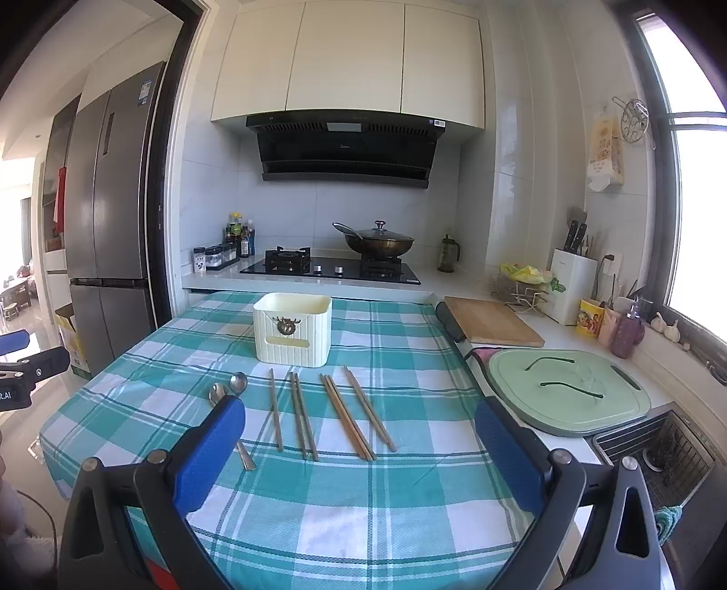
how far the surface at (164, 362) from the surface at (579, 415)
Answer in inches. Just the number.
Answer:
34.1
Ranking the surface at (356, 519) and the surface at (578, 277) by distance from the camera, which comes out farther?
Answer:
surface at (578, 277)
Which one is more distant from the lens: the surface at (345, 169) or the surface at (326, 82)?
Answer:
surface at (345, 169)
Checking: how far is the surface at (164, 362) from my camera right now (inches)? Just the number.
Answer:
21.5
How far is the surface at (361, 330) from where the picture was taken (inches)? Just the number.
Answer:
32.2
